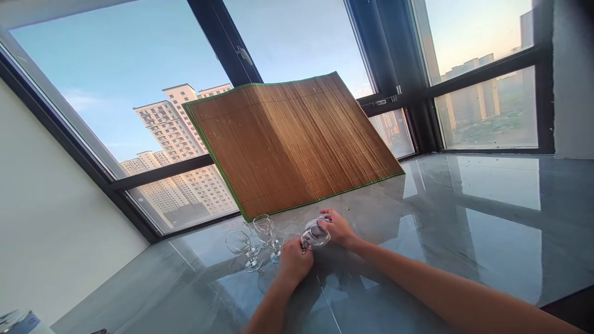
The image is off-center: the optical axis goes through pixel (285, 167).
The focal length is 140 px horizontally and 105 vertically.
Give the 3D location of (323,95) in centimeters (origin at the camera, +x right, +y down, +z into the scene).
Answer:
(20.1, -50.7, 76.3)

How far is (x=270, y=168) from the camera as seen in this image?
70.1cm

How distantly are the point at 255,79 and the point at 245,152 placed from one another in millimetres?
479

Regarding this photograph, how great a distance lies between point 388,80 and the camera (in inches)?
31.17

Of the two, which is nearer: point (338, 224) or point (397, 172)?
point (338, 224)

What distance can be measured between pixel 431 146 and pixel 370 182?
586 mm

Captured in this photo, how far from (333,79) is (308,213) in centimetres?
93.0

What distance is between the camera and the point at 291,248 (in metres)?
0.354

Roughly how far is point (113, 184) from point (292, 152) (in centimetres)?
97.3

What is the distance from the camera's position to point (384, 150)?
753 millimetres

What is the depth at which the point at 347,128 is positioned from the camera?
74.8 cm

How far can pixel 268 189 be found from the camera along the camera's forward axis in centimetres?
70.7

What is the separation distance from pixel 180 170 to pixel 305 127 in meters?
0.721

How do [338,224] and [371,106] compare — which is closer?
[338,224]

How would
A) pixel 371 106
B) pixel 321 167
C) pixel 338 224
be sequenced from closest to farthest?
pixel 338 224, pixel 321 167, pixel 371 106

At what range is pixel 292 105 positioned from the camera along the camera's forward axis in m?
0.737

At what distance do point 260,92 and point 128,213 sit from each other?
3.638 ft

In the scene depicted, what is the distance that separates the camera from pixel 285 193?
0.703 metres

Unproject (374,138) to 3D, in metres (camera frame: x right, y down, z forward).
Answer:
(0.467, -0.199, 0.756)

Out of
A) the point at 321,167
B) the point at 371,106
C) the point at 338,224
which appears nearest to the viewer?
the point at 338,224

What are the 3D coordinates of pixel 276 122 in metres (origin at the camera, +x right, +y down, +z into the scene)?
(-0.040, -0.288, 0.694)

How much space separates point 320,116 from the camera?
29.25 inches
